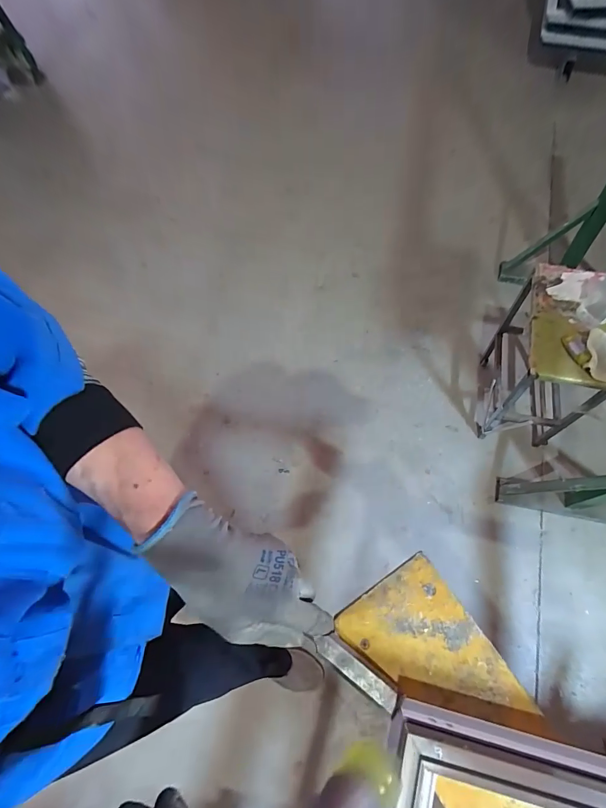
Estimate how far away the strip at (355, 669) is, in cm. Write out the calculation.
Edges: (315, 638), (394, 709)
Physical size: about 10.0 cm
Apparent size = sqrt((394 - 315)^2 + (709 - 638)^2) = 106 px
Focal length: about 370 px
Distance = focal length * physical size / apparent size = 370 * 10.0 / 106 = 34.9 cm
